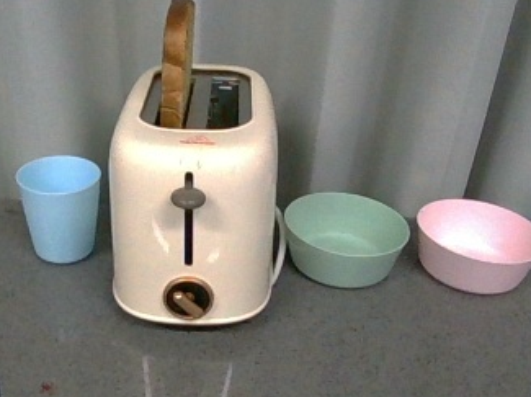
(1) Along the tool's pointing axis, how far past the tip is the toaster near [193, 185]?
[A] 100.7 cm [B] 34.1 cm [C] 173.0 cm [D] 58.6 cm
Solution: B
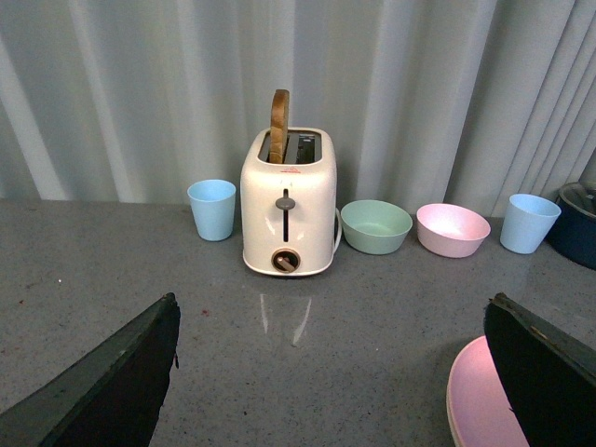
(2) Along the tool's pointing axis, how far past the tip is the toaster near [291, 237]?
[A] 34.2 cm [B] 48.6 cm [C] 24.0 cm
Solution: A
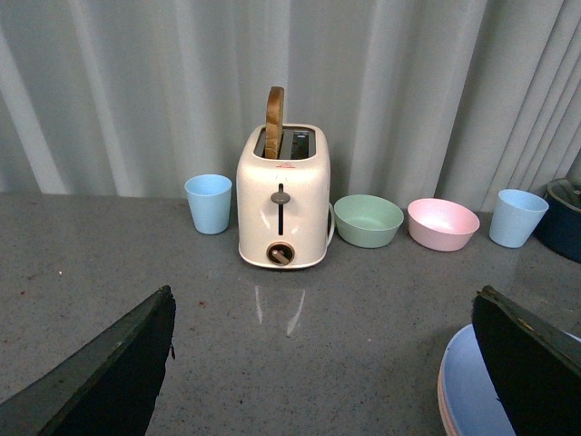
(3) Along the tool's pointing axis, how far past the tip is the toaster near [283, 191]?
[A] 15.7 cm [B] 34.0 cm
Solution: B
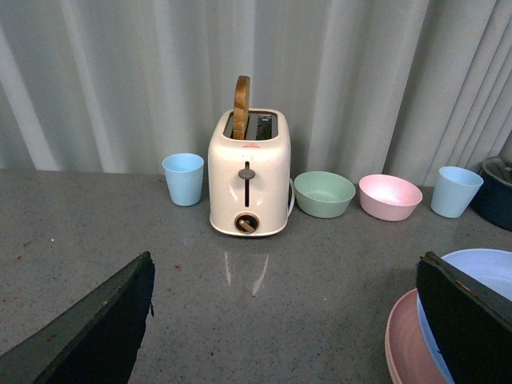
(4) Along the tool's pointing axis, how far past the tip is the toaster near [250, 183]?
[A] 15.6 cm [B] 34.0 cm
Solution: B
